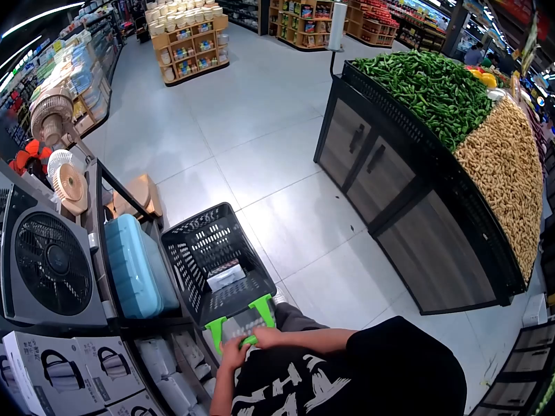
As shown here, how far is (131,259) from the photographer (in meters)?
0.864

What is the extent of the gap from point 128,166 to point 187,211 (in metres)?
1.096

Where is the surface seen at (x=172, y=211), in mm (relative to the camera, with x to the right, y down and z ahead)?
(-903, 29, 1683)

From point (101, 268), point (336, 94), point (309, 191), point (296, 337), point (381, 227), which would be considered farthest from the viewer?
point (309, 191)

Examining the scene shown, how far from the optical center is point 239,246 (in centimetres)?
136.4

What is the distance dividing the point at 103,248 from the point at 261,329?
64.1cm

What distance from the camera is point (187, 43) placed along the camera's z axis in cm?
224.8

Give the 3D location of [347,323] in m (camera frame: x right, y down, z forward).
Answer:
(0.495, 0.815, 1.295)

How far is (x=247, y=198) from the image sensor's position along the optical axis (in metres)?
1.656

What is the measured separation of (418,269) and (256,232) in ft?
3.930

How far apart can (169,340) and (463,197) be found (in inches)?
59.41

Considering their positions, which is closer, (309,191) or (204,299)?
(204,299)

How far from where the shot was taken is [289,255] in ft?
4.820

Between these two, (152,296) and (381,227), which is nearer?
(152,296)

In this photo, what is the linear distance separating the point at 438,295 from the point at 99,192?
203.2cm

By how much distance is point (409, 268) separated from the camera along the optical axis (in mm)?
1258

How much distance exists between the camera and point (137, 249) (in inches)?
35.04

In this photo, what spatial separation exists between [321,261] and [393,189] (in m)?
0.711

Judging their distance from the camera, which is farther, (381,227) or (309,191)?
(309,191)

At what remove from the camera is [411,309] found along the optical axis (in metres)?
1.287

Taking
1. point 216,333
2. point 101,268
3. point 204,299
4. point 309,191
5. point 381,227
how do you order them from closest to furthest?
1. point 101,268
2. point 216,333
3. point 204,299
4. point 381,227
5. point 309,191

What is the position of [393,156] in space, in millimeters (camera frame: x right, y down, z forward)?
(631, -282, 1025)

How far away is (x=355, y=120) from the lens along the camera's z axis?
1146mm
